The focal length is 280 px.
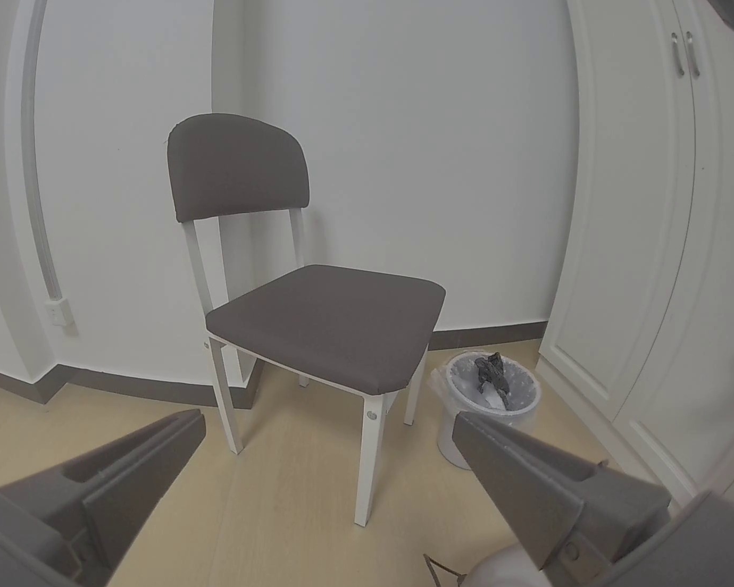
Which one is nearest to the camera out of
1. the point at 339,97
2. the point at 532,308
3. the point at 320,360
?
the point at 320,360

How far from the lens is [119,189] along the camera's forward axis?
48.0cm

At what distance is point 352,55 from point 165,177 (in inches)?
26.37

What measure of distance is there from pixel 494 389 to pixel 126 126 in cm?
110.8

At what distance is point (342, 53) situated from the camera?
0.673 metres

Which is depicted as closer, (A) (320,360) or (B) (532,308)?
(A) (320,360)

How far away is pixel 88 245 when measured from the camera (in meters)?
0.514

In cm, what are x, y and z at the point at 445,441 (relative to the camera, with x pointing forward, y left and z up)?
(65.1, -20.8, -37.4)

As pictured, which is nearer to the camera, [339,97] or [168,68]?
[168,68]

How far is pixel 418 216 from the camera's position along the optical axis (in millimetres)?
923

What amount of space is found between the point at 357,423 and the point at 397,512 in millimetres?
293

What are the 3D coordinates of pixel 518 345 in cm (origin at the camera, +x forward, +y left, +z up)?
(118.3, -69.1, -23.9)

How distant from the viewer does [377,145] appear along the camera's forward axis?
31.89 inches

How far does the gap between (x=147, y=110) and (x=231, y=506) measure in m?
0.940

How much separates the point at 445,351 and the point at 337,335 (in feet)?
2.791

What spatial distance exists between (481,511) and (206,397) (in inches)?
32.34

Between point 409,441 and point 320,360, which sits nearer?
point 320,360

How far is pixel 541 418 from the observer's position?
0.797 metres

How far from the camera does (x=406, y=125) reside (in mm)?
797

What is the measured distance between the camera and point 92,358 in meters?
0.648

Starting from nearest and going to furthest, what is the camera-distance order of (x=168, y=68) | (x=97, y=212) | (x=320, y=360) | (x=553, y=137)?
(x=320, y=360) < (x=168, y=68) < (x=97, y=212) < (x=553, y=137)

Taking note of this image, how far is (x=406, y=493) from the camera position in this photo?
57.7cm

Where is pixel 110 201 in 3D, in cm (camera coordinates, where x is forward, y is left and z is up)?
(48.6, 64.0, 23.0)
